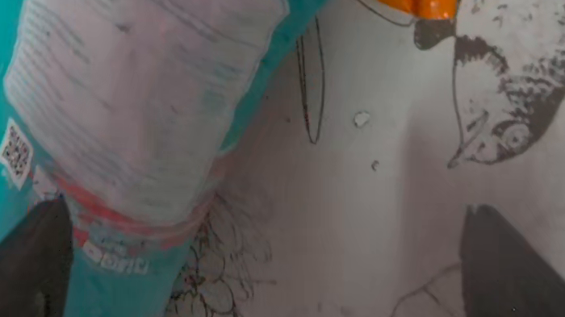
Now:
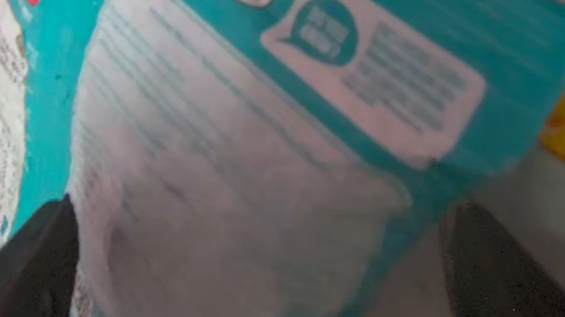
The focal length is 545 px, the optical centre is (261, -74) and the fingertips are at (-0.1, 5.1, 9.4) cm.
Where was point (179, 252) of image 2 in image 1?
[124, 73]
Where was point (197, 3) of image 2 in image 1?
out of view
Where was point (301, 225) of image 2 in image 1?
[218, 31]
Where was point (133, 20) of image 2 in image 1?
out of view
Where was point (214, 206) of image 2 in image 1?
[156, 30]
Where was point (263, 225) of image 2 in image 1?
[192, 36]
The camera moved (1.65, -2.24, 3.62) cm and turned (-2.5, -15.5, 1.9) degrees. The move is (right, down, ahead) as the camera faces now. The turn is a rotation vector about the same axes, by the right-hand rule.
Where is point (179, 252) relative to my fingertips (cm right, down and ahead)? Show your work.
Match in image 1: (124, 73)
Lens distortion: small
Without the rotation = (124, 73) rotated by (2.5, 15.5, -1.9) degrees = (279, 46)
Parallax in y = 46 - 252 = -206 px
Pixels from centre = 46 - (-74) = 120 px
Depth = (focal length * move down - pixels from centre * move ahead) / parallax = (545 * (-2.24) - 120 * 3.62) / (-206) = (-1220.8 - 434.4) / (-206) = -1655.2 / (-206) = 8.0 cm
Right of the camera ≈ -1.2 cm
Down from the camera ≈ 4.5 cm
Offset = (right, down, depth) - fingertips = (-1.2, 4.5, 8.0) - (-0.1, 5.1, 9.4) = (-1.1, -0.6, -1.4) cm
Would the fingertips close on that exact spot? maybe
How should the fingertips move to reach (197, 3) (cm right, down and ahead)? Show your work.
Match in image 1: out of view, so can't triangulate
Depth ≈ 8.8 cm
Right of the camera = (x - centre x) * depth / focal length = (197 - 261) * 8.8 / 545 = -1.0 cm
Down from the camera = (y - centre y) * depth / focal length = (3 - (-74)) * 8.8 / 545 = 1.2 cm
Offset = (right, down, depth) - fingertips = (-1.0, 1.2, 8.8) - (-0.1, 5.1, 9.4) = (-0.9, -3.9, -0.6) cm
Would the fingertips close on that exact spot? no
